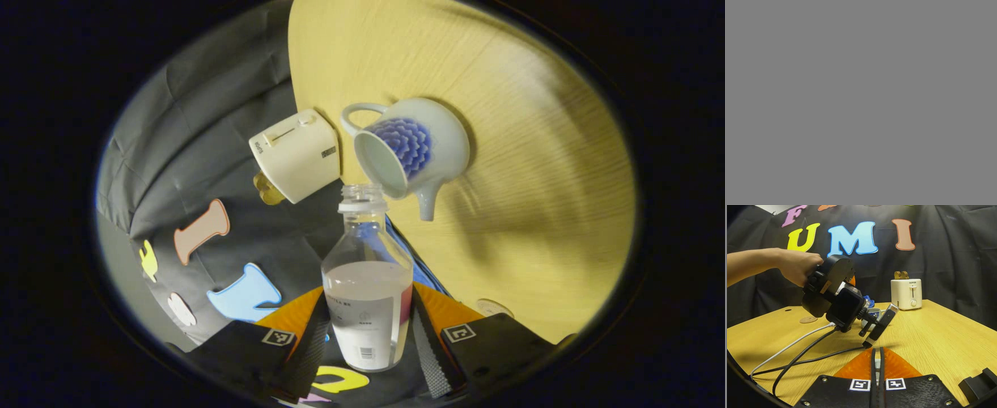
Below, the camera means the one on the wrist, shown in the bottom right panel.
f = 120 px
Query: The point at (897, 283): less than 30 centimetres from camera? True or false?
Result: false
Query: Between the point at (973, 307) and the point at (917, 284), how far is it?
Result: roughly 41.3 centimetres
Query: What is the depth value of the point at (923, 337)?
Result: roughly 27.0 centimetres
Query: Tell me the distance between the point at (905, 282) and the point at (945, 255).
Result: roughly 44.4 centimetres
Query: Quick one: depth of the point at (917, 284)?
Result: roughly 48.1 centimetres
